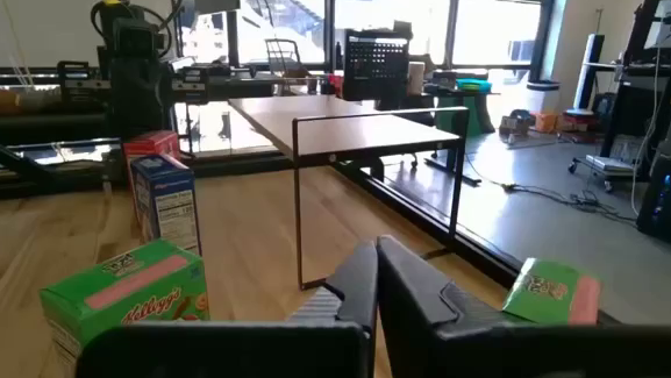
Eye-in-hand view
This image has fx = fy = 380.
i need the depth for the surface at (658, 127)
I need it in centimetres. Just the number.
272
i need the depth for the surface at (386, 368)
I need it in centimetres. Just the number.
31
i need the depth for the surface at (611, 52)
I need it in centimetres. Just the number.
443
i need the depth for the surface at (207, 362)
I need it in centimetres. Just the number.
4
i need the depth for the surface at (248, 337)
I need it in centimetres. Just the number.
4
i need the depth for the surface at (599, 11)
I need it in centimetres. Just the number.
443
